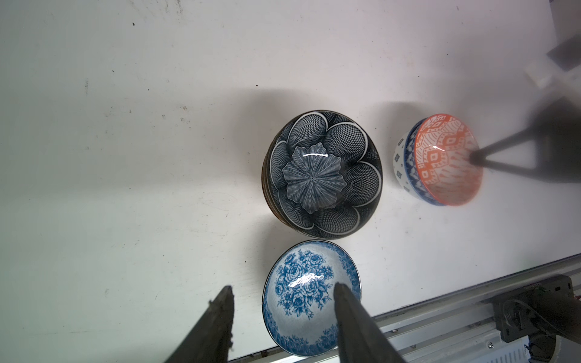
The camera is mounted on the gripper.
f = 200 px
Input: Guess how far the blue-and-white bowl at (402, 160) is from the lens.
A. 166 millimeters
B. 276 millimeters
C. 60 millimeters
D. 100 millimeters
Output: B.
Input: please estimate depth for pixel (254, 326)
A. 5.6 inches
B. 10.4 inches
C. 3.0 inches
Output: B.
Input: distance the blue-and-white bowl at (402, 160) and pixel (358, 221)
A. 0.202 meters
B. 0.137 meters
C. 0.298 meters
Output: B.
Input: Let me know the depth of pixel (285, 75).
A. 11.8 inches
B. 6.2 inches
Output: A.
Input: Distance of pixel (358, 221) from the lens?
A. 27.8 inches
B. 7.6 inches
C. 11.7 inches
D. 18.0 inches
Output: B.
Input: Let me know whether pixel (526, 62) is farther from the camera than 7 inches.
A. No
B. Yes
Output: B.
